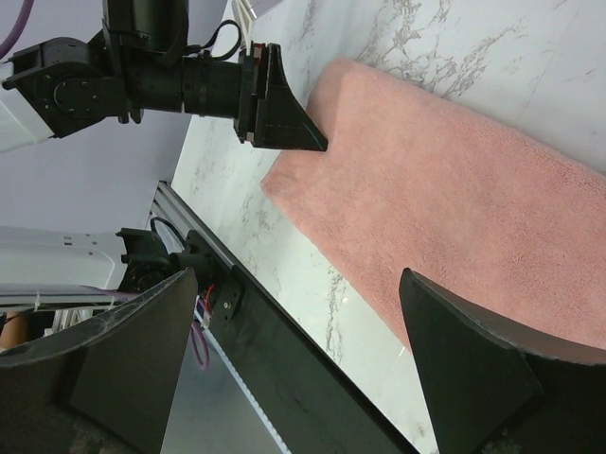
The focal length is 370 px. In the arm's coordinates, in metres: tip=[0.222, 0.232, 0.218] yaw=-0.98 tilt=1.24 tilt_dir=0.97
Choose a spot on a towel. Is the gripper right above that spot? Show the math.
Towel: pixel (426, 186)
Spot straight below the gripper: (478, 290)
Offset right in the picture: about -0.032 m
Offset up in the picture: about 0.087 m
Picture right, in the arm's axes = (cos(yaw), sin(yaw)) = (cos(-0.98), sin(-0.98)) = (0.557, -0.830)
Picture up, in the arm's axes = (-sin(yaw), cos(yaw)) = (0.830, 0.557)
Move = offset right * picture right + offset up * picture up = -0.032 * (0.557, -0.830) + 0.087 * (0.830, 0.557) = (0.054, 0.075) m
Goal = tip + move = (0.222, 0.232) + (0.054, 0.075) = (0.276, 0.307) m
Distance to move = sqrt(0.054^2 + 0.075^2) = 0.092 m
Lined up (within 0.02 m)? 0.092 >= 0.02, so no
